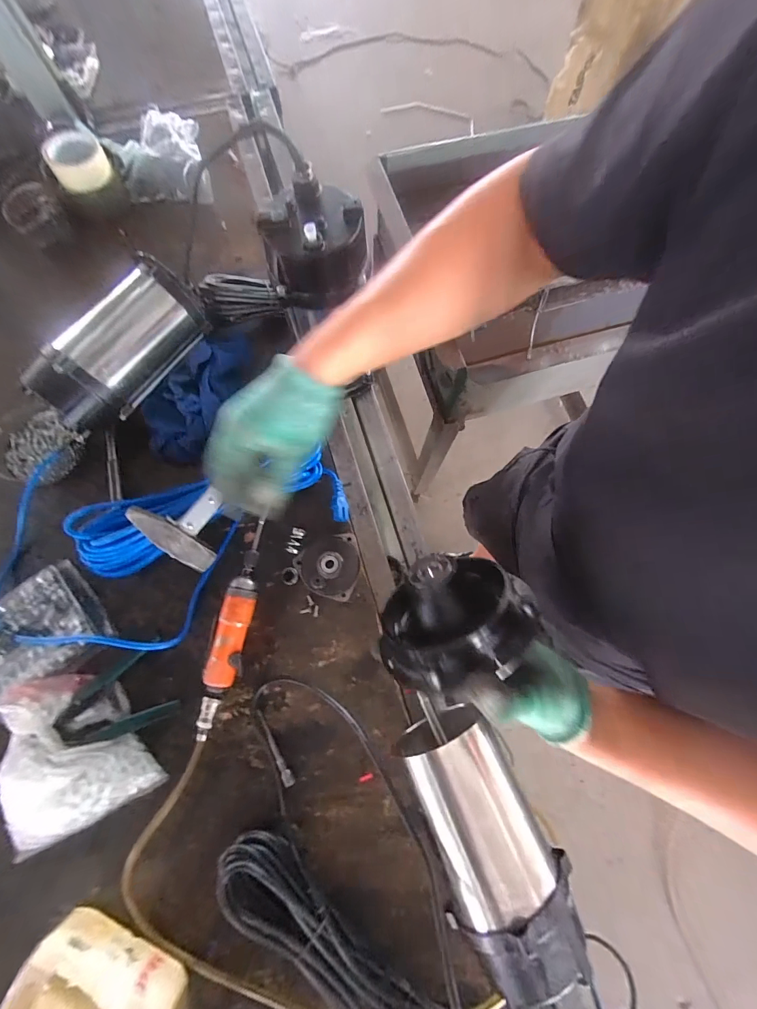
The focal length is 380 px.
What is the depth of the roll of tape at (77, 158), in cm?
66.9
